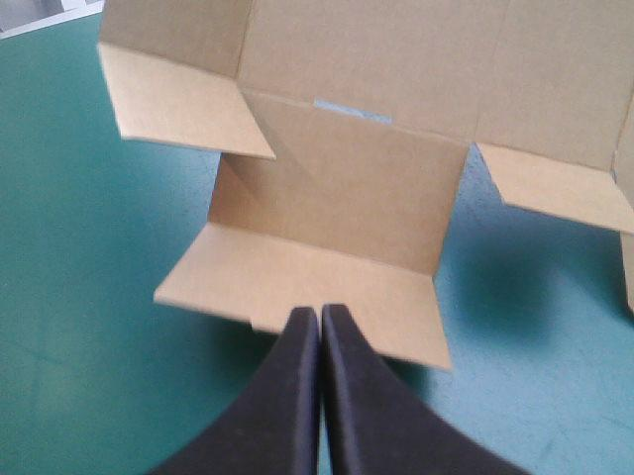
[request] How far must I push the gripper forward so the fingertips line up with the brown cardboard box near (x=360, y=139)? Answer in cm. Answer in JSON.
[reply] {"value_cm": 22.9}
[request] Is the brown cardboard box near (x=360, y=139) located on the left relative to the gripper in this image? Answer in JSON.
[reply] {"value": false}
